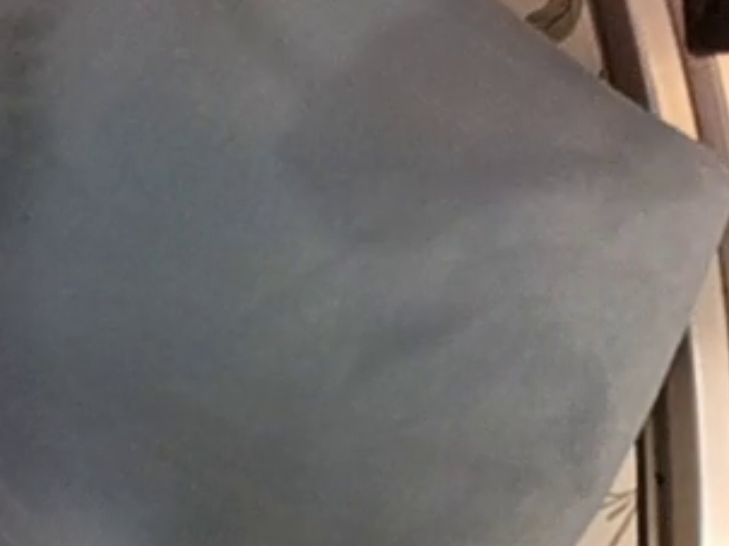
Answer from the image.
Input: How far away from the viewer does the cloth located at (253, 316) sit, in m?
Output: 0.140 m.
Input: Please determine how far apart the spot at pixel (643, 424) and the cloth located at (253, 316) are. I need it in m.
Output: 0.075 m.
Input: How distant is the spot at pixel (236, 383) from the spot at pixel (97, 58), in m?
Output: 0.069 m.
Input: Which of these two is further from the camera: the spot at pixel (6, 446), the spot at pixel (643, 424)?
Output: The spot at pixel (643, 424).
